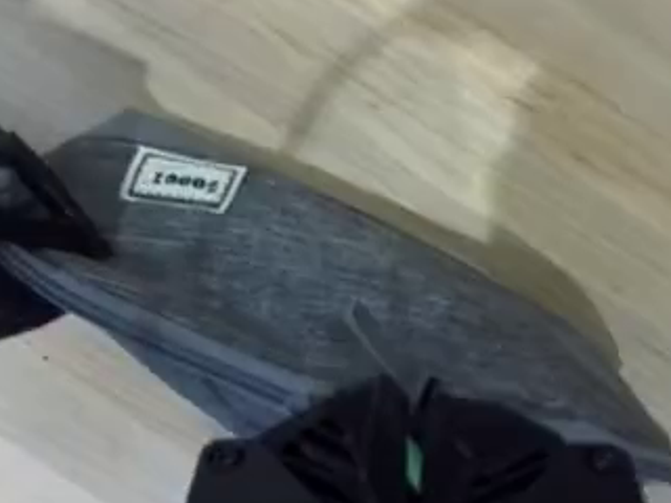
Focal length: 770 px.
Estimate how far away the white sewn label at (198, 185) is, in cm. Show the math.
True size: about 3.6 cm
Opposite edges: (129, 172), (236, 193)
Apparent size = sqrt((236 - 129)^2 + (193 - 172)^2) = 109 px
Distance = focal length * true size / apparent size = 770 * 3.6 / 109 = 25.4 cm
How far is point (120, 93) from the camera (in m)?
0.28
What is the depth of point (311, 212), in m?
0.24
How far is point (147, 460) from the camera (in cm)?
32.9
